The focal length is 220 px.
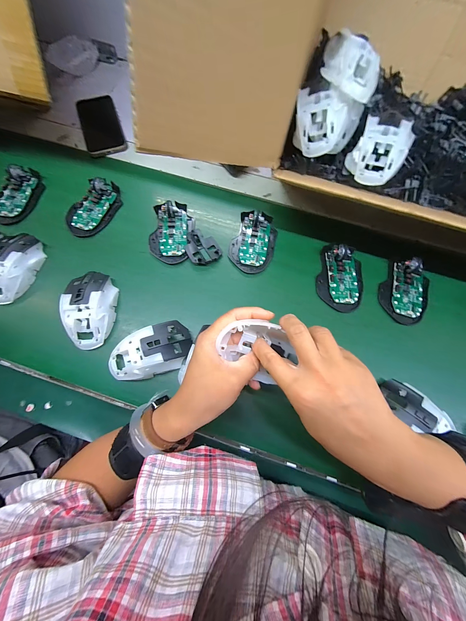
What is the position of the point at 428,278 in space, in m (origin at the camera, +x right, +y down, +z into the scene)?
(0.321, -0.052, 0.362)

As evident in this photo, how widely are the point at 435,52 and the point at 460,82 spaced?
0.06 meters

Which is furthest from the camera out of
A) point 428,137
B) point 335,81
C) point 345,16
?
point 345,16

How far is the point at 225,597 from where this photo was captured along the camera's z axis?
0.427 ft

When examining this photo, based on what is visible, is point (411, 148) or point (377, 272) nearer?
point (411, 148)

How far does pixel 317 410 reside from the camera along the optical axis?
16.9cm

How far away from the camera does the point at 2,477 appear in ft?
1.23

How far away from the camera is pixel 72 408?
0.963ft

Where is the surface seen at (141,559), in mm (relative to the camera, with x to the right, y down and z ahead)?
(-60, 164, 145)

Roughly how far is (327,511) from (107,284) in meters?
0.39

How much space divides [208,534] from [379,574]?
0.426ft

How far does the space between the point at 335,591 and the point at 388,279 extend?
37.3 centimetres

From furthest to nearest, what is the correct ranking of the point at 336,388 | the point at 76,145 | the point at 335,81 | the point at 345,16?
1. the point at 76,145
2. the point at 345,16
3. the point at 335,81
4. the point at 336,388

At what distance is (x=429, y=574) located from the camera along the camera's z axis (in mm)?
171

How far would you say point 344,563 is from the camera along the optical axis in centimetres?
17.5

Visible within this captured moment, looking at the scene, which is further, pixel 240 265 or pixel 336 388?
pixel 240 265

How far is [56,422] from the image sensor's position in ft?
0.94

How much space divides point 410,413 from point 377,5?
1.809ft

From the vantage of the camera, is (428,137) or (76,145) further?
(76,145)

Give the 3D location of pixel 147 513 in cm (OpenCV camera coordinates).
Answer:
(-6.8, 16.3, 17.7)

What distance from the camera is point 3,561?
6.33 inches

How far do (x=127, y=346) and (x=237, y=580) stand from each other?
243 mm

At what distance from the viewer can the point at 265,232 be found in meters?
0.38
